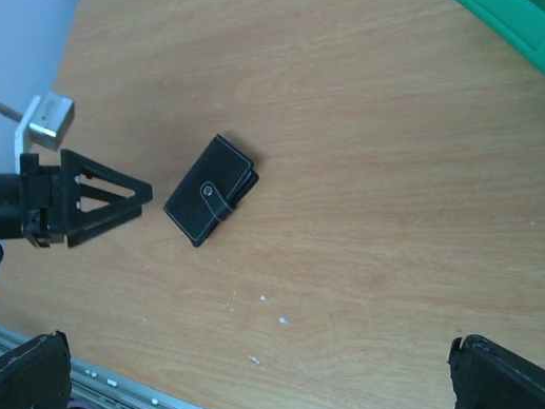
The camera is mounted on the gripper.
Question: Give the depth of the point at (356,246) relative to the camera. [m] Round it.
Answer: around 0.35 m

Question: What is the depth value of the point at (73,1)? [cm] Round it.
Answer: around 85 cm

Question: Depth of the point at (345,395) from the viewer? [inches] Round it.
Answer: around 13 in

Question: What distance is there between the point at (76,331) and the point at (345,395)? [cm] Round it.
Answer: around 36 cm

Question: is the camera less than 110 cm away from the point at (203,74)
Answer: yes

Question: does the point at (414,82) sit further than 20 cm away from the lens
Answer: yes

